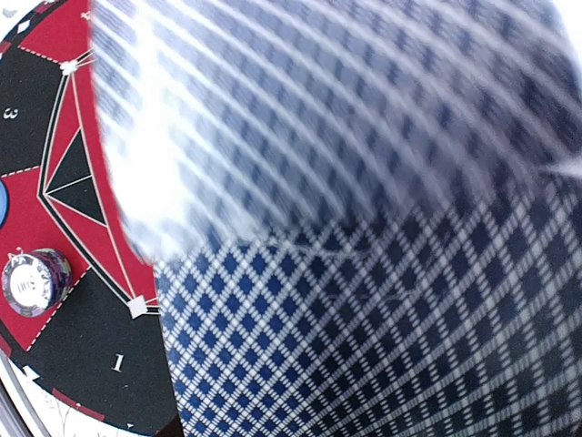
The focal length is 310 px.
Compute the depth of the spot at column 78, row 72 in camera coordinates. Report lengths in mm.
Approx. 196 millimeters
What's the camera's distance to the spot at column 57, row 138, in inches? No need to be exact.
Approx. 7 inches
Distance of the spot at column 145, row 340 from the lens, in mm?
Approx. 191 millimeters
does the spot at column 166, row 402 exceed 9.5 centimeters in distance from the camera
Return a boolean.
True
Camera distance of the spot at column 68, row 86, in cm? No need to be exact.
Approx. 19 centimeters
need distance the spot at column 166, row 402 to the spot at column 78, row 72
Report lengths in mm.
Approx. 271 millimeters
